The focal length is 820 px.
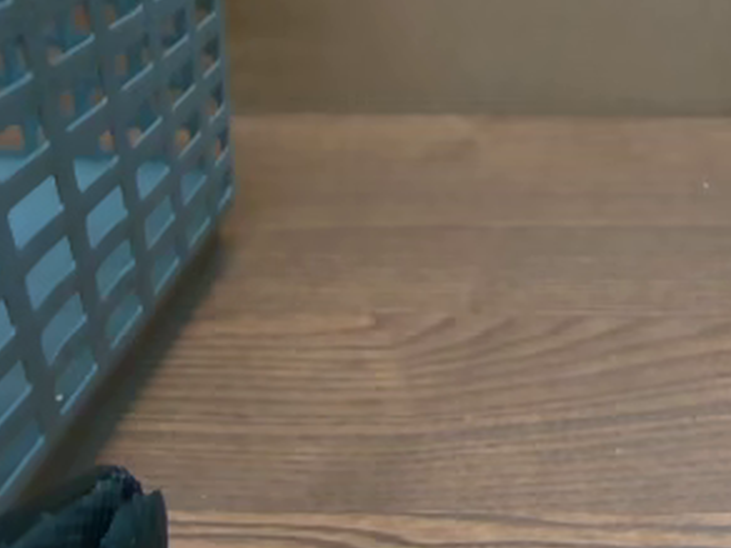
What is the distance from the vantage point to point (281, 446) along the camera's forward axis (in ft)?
1.15

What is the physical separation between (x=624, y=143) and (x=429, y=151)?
0.456 feet

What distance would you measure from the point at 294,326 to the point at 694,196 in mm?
255

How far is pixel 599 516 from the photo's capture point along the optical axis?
29.6cm

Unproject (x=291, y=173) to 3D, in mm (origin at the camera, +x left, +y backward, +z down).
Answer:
(47, -562, -67)

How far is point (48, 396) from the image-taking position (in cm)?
29.9

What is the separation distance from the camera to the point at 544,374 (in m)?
0.36

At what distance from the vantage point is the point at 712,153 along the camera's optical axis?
0.53 metres

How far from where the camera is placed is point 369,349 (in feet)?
1.30

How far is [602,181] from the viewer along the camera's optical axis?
1.677ft

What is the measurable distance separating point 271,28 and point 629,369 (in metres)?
0.40

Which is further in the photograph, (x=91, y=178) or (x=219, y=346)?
(x=219, y=346)

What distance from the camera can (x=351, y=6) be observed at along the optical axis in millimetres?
607

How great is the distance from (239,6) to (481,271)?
1.036 feet

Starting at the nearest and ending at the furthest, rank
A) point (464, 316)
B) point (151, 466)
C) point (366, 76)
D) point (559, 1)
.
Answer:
point (151, 466) < point (464, 316) < point (559, 1) < point (366, 76)

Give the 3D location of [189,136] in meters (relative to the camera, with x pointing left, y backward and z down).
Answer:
(0.079, -0.395, -0.064)

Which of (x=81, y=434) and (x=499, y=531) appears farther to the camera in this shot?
(x=81, y=434)

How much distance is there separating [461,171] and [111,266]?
0.891ft

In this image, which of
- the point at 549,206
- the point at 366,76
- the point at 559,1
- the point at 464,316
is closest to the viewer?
the point at 464,316

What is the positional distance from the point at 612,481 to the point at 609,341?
8.7 cm

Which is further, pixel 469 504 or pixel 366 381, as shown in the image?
pixel 366 381

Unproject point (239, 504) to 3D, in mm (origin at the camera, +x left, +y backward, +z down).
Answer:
(46, -329, 87)

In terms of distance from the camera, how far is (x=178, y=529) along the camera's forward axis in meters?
0.32
